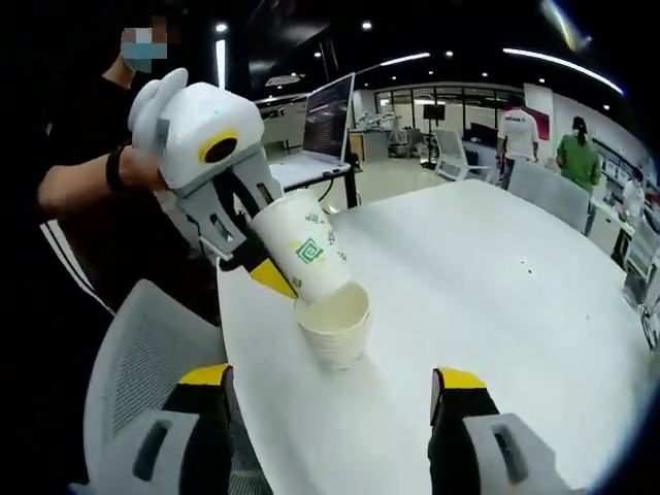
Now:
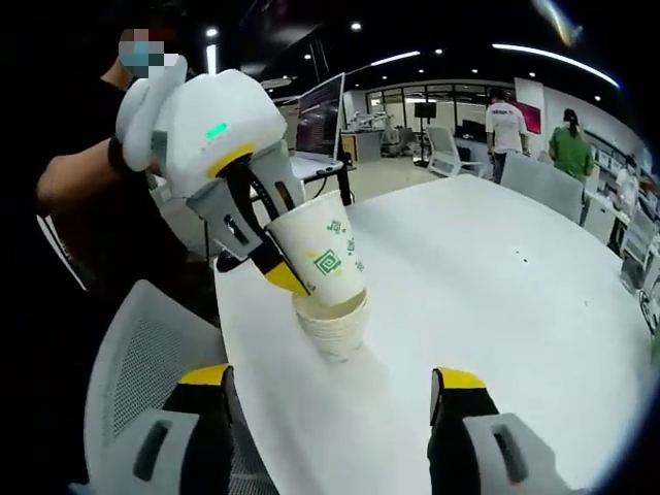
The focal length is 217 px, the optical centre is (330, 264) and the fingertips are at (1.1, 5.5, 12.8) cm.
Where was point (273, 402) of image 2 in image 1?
[272, 406]
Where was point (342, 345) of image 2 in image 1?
[343, 355]
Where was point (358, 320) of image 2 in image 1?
[358, 332]
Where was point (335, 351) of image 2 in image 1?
[335, 360]
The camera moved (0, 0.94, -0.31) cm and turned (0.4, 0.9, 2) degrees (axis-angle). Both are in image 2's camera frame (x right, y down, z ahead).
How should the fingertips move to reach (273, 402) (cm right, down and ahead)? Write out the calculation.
Same point in image 1: (272, 406)
Lens distortion: too large to triangulate
Estimated depth ≈ 22.4 cm
Right of the camera ≈ -7.1 cm
Down from the camera ≈ 17.3 cm
From the fingertips = (right, down, depth) - fingertips = (-7.1, 17.3, 22.4) - (1.1, 5.5, 12.8) = (-8.2, 11.8, 9.6) cm
Between the fingers? no
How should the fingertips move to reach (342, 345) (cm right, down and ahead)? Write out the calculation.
Same point in image 1: (343, 355)
Lens distortion: too large to triangulate
Estimated depth ≈ 21.2 cm
Right of the camera ≈ 1.2 cm
Down from the camera ≈ 8.4 cm
From the fingertips = (right, down, depth) - fingertips = (1.2, 8.4, 21.2) - (1.1, 5.5, 12.8) = (0.1, 2.9, 8.4) cm
Between the fingers? no
